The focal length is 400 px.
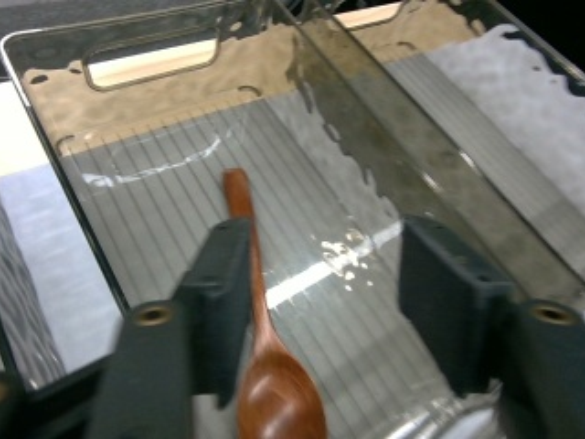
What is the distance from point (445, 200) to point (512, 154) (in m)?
0.187

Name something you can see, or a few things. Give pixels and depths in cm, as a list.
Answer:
- wooden spoon [267, 364]: 19.5 cm

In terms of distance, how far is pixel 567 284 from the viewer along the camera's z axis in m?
0.193

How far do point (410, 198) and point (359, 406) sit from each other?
4.53 inches

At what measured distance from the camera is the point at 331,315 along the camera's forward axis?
0.760ft

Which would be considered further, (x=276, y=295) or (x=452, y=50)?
(x=452, y=50)

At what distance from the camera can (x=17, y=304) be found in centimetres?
16.1

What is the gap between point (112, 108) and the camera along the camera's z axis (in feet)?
0.828

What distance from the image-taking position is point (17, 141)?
244 millimetres

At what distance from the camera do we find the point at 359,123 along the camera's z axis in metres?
0.230

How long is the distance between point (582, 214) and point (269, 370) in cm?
28.7

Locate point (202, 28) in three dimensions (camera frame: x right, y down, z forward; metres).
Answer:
(-0.056, -0.118, 0.245)

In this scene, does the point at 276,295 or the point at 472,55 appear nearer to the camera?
the point at 276,295

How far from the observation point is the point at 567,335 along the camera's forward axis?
61 mm

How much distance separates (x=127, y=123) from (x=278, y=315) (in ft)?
0.531

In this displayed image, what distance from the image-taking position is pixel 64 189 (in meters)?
0.157

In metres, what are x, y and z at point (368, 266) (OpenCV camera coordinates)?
(0.048, 0.030, 0.252)

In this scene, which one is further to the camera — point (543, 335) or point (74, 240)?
point (74, 240)
